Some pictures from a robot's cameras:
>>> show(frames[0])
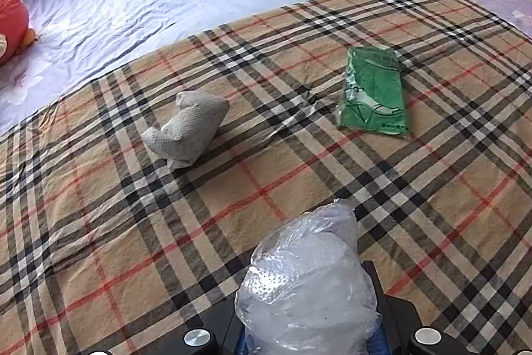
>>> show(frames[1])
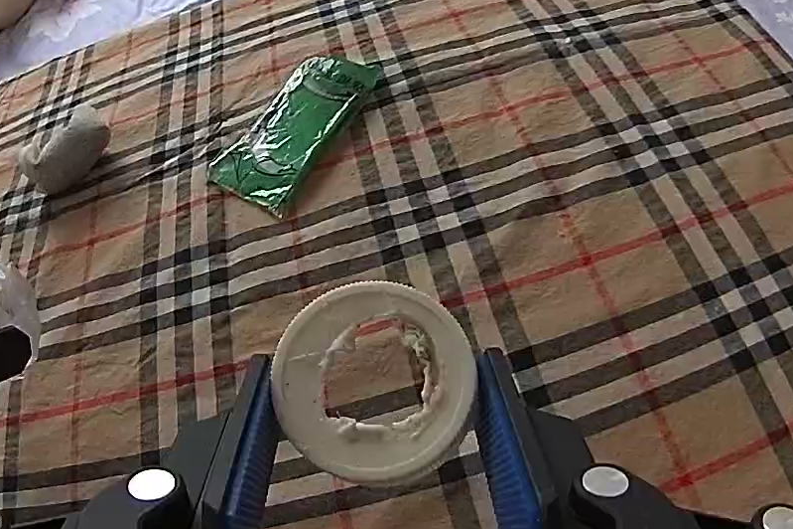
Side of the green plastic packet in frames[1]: left.
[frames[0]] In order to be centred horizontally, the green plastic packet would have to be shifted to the left.
